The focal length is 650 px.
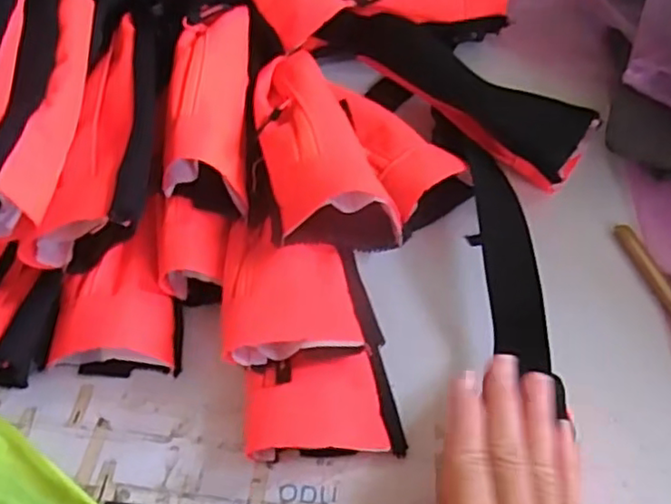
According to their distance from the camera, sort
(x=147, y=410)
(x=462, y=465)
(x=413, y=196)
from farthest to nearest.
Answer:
1. (x=413, y=196)
2. (x=147, y=410)
3. (x=462, y=465)

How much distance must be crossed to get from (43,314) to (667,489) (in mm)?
444

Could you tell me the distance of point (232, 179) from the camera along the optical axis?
47.7 centimetres

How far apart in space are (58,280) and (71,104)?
12.9 centimetres

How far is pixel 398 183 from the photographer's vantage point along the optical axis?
51.9 centimetres

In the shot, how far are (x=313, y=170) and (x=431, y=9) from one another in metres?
0.28

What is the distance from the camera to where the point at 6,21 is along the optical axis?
441 millimetres

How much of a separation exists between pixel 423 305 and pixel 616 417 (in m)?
0.16

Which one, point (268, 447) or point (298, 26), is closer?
point (268, 447)

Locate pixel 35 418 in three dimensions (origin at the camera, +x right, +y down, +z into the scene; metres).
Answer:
(-0.213, 0.118, 0.465)

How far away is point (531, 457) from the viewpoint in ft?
1.03

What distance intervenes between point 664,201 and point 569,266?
109 millimetres

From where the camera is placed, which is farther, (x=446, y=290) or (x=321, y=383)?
(x=446, y=290)

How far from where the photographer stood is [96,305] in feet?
1.52

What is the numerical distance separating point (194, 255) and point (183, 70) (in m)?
0.14

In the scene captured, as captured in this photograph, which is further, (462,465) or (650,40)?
(650,40)

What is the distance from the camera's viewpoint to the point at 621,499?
1.397 feet

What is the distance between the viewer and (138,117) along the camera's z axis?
18.20 inches

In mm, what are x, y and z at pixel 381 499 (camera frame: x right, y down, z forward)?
(30, 161, 425)

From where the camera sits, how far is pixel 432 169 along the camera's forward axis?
524 mm

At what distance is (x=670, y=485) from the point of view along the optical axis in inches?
16.83

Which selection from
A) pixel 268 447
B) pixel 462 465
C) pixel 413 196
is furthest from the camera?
pixel 413 196

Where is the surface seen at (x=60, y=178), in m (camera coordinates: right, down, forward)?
(-0.185, -0.050, 0.441)
